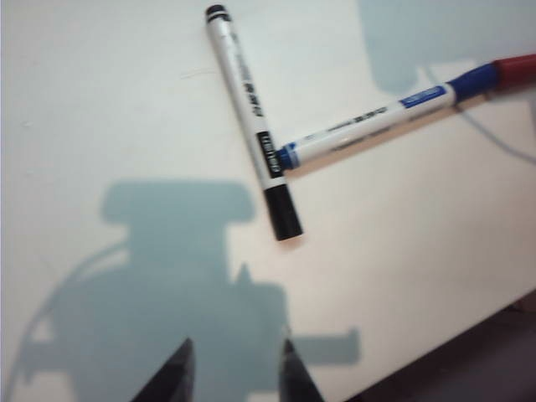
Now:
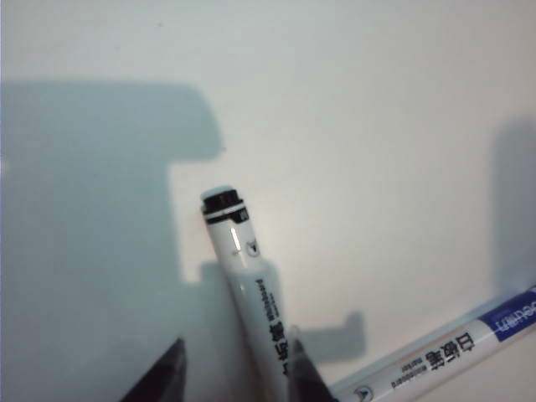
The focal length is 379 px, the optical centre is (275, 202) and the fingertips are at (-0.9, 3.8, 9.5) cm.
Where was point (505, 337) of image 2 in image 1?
[410, 106]
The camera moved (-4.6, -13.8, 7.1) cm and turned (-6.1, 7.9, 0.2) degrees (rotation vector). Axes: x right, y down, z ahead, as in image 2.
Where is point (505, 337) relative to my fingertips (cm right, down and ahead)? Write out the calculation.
Same point in image 1: (410, 106)
Lens distortion: small
Without the rotation = (410, 106) rotated by (6.1, -7.9, -0.2) degrees = (356, 66)
Shift in y = 66 − 337 = -271 px
Pixels from centre = 66 − 202 = -136 px
Depth = (focal length × move down − pixels from centre × move ahead) ÷ shift = (379 × (-13.8) − (-136) × 7.1) ÷ (-271) = (-5230.2 − (-965.6)) ÷ (-271) = -4264.6 ÷ (-271) = 15.7 cm
Right of the camera = (x − centre x) × depth ÷ focal length = (505 − 275) × 15.7 ÷ 379 = 9.5 cm
Down from the camera = (y − centre y) × depth ÷ focal length = (337 − 202) × 15.7 ÷ 379 = 5.6 cm
From the fingertips = (right, down, depth) − fingertips = (9.5, 5.6, 15.7) − (-0.9, 3.8, 9.5) = (10.4, 1.8, 6.2) cm
If I closed now, would that point be between the fingertips? no
